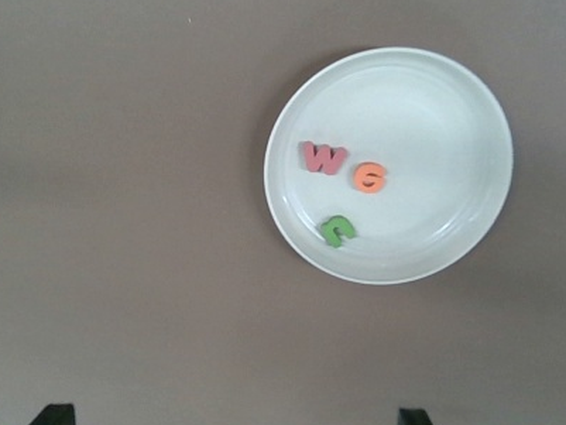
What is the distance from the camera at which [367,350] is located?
528mm

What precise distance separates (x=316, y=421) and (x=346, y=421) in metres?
0.030

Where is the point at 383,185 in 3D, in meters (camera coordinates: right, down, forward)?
(0.085, -0.023, 0.464)

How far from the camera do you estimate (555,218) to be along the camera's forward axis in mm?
475

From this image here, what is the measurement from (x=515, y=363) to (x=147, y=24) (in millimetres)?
454

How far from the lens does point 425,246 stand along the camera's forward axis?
1.568 feet

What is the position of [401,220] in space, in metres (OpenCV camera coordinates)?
(0.103, 0.007, 0.476)

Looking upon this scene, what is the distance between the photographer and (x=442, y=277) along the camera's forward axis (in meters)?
0.498

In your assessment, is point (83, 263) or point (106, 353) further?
point (106, 353)

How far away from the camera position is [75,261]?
502 millimetres

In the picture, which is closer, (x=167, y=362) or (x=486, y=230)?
(x=486, y=230)

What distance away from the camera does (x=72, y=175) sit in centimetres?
47.2

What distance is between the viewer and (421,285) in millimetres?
502

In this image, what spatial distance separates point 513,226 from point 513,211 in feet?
0.048

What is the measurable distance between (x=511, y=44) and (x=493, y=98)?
4.9cm

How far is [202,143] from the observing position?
46.0cm

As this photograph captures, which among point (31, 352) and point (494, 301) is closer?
point (494, 301)

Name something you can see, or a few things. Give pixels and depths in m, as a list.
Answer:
- beige plate [443,120]: 0.442 m
